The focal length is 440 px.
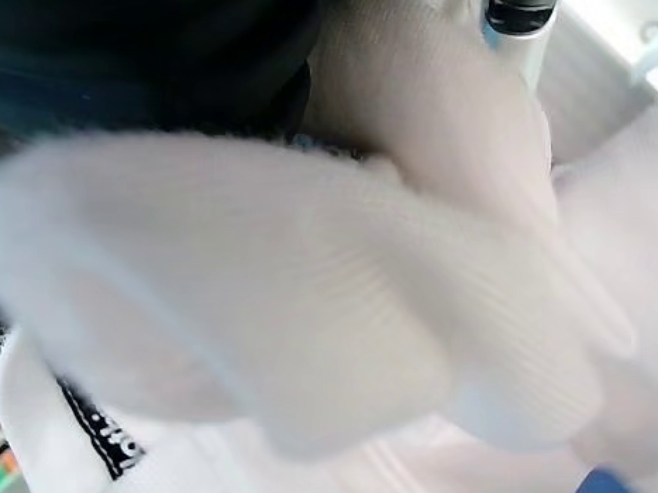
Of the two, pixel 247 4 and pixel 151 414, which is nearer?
pixel 247 4

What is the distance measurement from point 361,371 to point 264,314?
0.86 inches

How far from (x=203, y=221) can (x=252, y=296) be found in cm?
1.5

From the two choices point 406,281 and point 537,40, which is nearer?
point 406,281

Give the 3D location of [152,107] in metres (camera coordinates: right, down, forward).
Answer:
(-0.024, -0.019, 0.063)

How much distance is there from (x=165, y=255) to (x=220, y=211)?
1.1 cm

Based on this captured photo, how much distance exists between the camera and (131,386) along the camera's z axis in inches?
3.20

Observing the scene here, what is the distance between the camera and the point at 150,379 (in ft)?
0.268

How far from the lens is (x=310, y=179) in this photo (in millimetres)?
64

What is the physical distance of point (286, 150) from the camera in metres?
0.064

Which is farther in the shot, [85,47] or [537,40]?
[537,40]

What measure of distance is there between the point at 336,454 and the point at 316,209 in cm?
4.8

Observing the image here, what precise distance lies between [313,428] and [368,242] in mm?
36

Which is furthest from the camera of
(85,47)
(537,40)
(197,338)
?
(537,40)

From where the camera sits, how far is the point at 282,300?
2.91 inches

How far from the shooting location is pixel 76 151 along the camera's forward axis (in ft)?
0.203

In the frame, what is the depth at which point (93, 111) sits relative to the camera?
61mm

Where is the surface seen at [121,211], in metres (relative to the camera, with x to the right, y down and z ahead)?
(-0.029, -0.005, 0.063)

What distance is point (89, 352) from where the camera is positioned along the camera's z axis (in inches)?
3.07

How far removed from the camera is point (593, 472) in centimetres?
12.1

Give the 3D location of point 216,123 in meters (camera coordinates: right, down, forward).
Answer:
(-0.017, -0.018, 0.066)

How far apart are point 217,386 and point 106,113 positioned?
0.049 meters

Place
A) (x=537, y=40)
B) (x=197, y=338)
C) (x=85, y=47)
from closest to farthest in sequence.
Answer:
(x=85, y=47) → (x=197, y=338) → (x=537, y=40)
